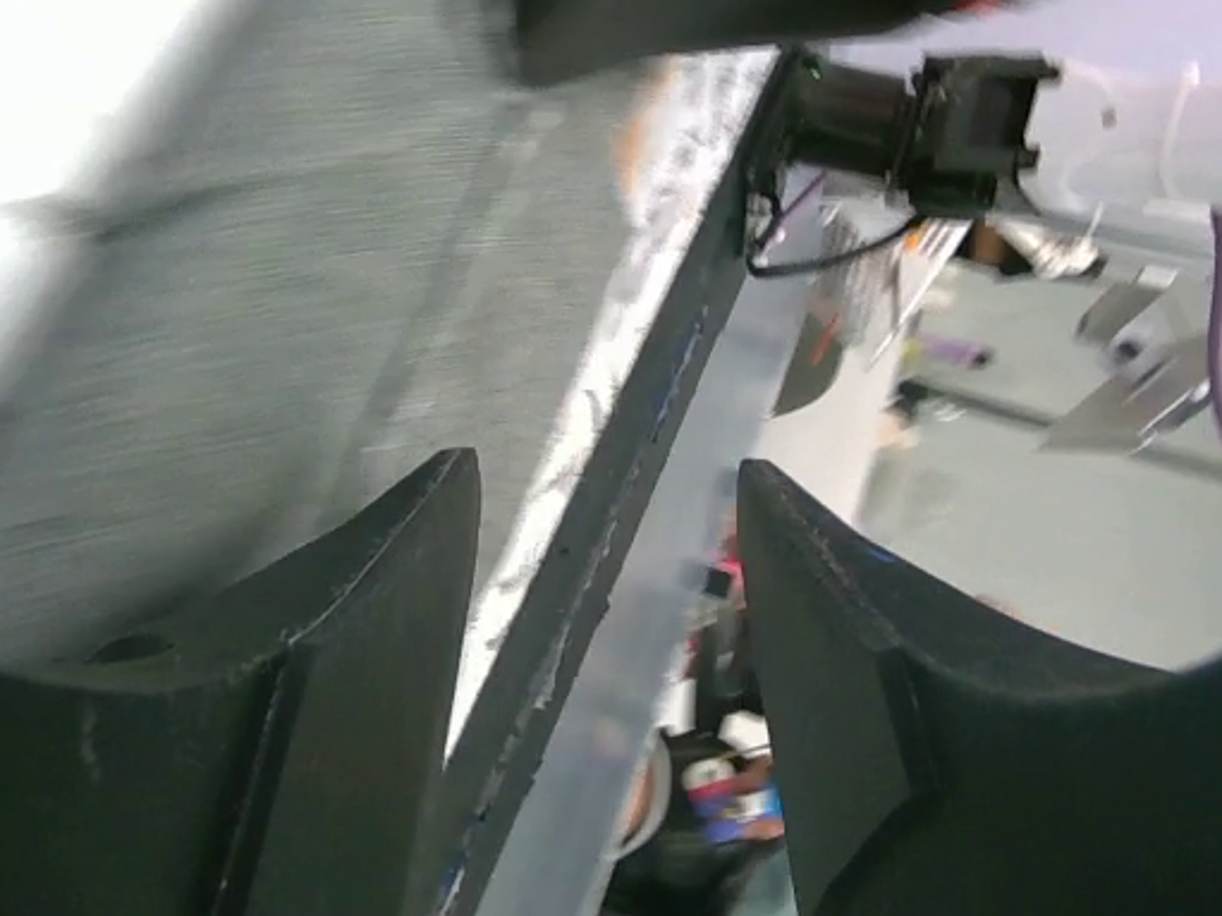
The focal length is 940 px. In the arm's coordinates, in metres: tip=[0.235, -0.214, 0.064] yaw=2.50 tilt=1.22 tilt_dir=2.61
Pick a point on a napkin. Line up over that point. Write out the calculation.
Napkin: at (273, 257)
Spot straight below the gripper: (372, 404)
Error right in the picture: about -0.009 m
Error up in the picture: about 0.038 m
Picture right, in the arm's axes = (cos(yaw), sin(yaw)) = (cos(2.50), sin(2.50)) = (-0.801, 0.598)
Picture up, in the arm's axes = (-sin(yaw), cos(yaw)) = (-0.598, -0.801)
Move = error right * picture right + error up * picture up = -0.009 * (-0.801, 0.598) + 0.038 * (-0.598, -0.801) = (-0.016, -0.036) m
New position = tip + move = (0.235, -0.214) + (-0.016, -0.036) = (0.219, -0.250) m
Length of the move = sqrt((-0.016)^2 + (-0.036)^2) = 0.039 m
Lined up to begin with (within 0.02 m)? 0.039 >= 0.02, so no
